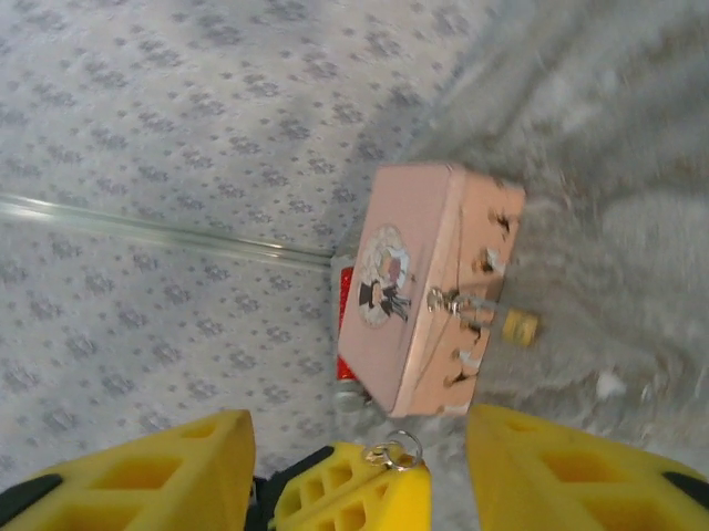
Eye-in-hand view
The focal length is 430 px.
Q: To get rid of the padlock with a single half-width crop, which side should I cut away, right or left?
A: right
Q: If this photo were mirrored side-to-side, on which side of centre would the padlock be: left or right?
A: left
